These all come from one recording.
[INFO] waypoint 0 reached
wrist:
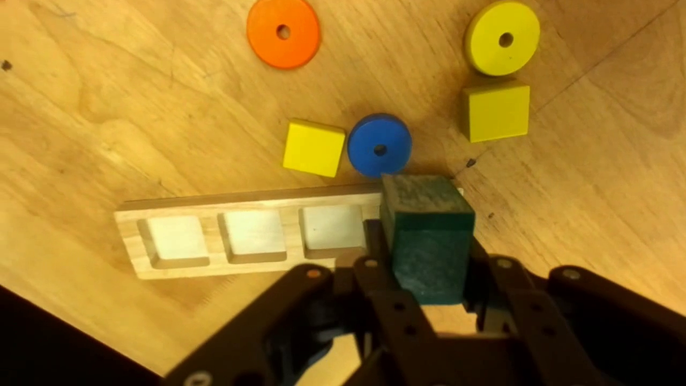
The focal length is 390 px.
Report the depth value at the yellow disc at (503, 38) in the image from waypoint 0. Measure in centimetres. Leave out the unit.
20.8
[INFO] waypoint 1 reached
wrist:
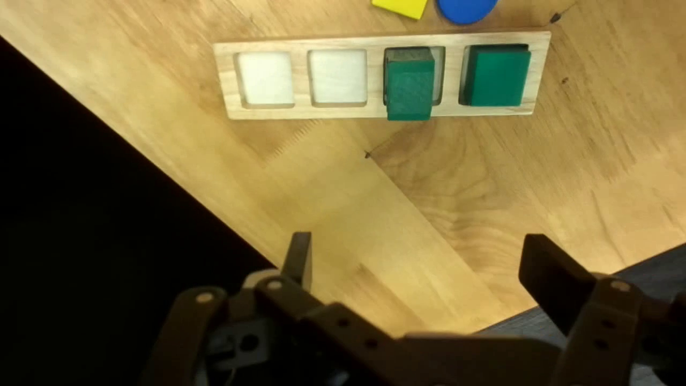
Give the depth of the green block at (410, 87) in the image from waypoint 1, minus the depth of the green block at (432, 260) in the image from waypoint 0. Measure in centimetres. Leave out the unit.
9.1
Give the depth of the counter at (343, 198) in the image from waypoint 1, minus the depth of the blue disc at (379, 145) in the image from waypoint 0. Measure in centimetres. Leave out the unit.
10.0
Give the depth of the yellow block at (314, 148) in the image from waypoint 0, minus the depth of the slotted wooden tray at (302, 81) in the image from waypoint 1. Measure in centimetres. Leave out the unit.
-4.2
